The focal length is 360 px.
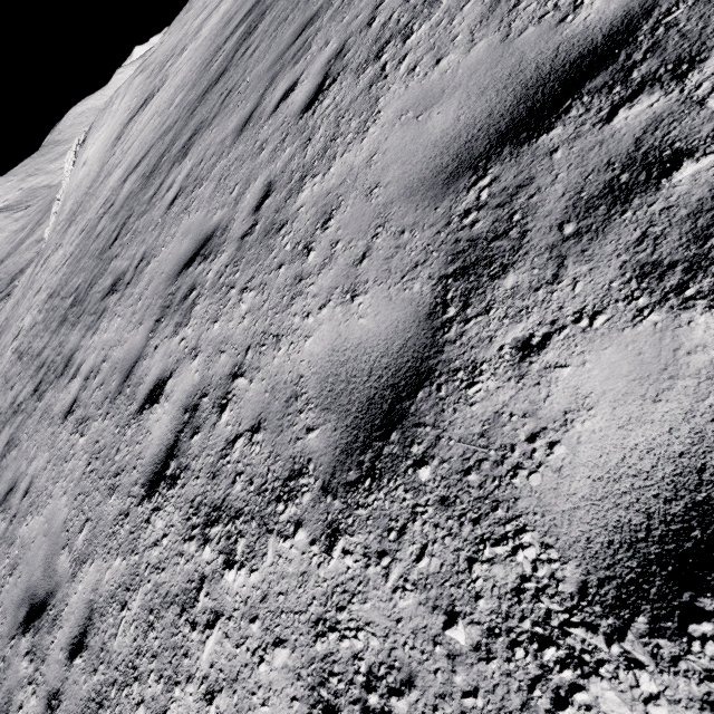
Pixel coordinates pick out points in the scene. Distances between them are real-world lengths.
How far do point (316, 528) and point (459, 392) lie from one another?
0.93 meters

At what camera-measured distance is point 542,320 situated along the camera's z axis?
136cm

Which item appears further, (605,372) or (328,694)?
(328,694)

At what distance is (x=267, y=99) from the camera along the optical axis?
5.26 m

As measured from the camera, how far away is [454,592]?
1.21 m

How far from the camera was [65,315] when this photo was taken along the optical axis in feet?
33.0

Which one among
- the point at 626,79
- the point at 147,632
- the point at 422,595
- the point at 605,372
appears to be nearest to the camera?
the point at 605,372

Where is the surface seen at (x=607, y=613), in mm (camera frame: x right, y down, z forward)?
(673, 688, 959)

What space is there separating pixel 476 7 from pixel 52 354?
35.6 ft

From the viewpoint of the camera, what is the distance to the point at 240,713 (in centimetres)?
158

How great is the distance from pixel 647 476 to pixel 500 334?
66cm

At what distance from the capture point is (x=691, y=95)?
1.32 metres

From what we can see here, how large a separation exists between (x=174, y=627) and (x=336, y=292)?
2.20 m

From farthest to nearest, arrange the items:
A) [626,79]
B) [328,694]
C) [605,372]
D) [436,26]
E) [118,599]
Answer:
[436,26]
[118,599]
[626,79]
[328,694]
[605,372]

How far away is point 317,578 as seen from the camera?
1576mm

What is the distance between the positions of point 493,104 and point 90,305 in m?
9.17

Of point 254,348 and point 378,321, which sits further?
point 254,348

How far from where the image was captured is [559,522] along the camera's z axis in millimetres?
1097

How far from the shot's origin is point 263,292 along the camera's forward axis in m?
2.94

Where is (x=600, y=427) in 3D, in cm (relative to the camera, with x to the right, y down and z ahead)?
(76, 22, 112)

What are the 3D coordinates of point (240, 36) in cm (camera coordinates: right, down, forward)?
(-332, -915, 1018)

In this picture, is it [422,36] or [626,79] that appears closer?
[626,79]

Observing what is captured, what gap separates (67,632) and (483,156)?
4.62m
